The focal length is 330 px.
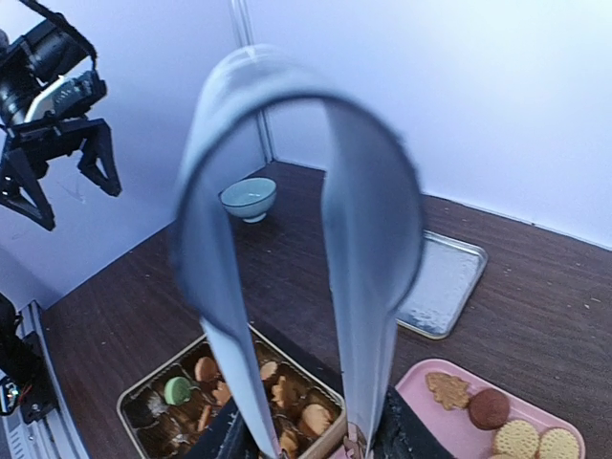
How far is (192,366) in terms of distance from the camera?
32.5 cm

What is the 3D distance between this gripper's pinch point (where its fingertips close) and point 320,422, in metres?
0.213

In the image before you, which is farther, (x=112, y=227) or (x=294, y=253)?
(x=112, y=227)

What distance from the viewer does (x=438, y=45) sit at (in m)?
0.475

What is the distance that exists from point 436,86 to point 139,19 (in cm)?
61.9

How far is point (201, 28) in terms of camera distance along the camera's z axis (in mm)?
642

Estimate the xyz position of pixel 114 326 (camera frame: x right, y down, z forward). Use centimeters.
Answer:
(-31.5, 15.9, 43.8)

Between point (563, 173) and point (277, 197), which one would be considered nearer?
point (563, 173)

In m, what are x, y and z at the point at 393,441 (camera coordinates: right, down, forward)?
(0.020, 0.053, 0.066)

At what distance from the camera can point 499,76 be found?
43.4cm

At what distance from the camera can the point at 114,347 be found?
0.403 meters

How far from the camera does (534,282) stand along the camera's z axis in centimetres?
39.2

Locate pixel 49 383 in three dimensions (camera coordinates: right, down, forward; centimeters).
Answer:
(-39.6, 23.7, 33.9)

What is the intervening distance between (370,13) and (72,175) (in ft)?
2.194

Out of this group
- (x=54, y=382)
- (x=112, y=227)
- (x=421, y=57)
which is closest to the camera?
(x=54, y=382)

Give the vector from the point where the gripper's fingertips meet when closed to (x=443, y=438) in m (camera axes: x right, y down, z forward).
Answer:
(0.128, 0.151, 0.160)

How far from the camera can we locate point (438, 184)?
618mm

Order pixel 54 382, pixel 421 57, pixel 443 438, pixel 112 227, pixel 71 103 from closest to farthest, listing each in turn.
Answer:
pixel 71 103
pixel 443 438
pixel 54 382
pixel 421 57
pixel 112 227

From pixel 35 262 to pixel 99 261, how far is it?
15.2cm

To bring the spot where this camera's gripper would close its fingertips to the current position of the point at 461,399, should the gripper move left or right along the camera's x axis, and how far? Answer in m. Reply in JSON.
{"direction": "right", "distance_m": 0.152}

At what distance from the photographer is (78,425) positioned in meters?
0.293

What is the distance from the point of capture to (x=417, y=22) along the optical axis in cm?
47.6

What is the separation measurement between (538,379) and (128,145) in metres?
0.808

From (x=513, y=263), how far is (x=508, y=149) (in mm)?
203

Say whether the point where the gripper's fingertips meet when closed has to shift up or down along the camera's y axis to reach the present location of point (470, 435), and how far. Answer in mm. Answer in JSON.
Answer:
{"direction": "down", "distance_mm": 150}

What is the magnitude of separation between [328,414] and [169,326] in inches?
10.92

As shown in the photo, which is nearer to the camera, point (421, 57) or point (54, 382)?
point (54, 382)
